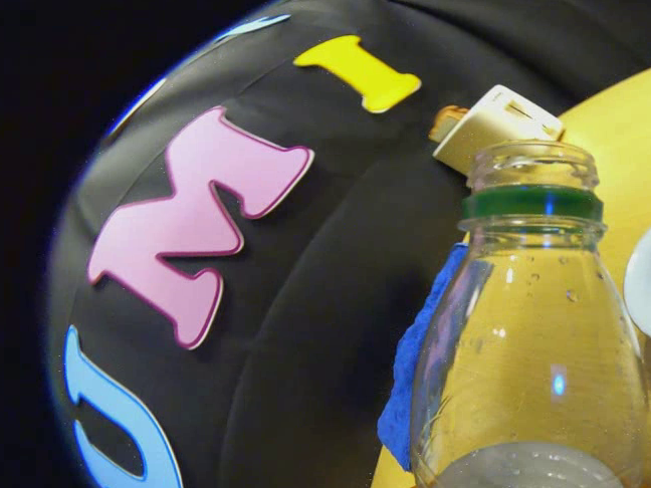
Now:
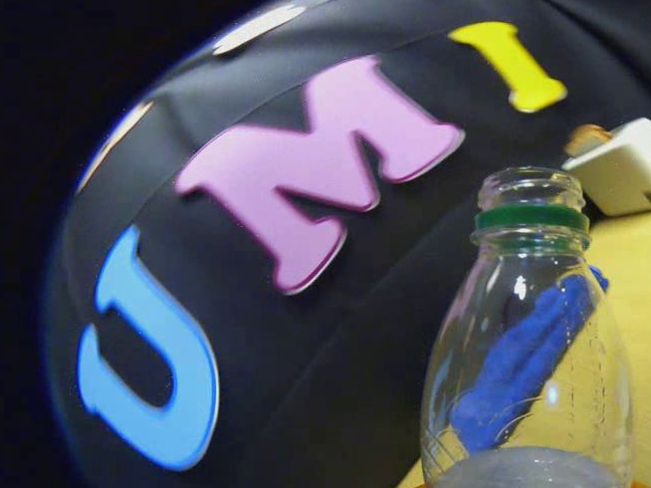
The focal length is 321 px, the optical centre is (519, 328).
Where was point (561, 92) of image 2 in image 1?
[414, 84]
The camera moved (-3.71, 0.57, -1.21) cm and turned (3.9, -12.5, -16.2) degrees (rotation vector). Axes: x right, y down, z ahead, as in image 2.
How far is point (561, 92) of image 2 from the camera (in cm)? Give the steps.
Same point in image 1: (414, 84)
Lens distortion: too large to triangulate
Depth ≈ 41.5 cm
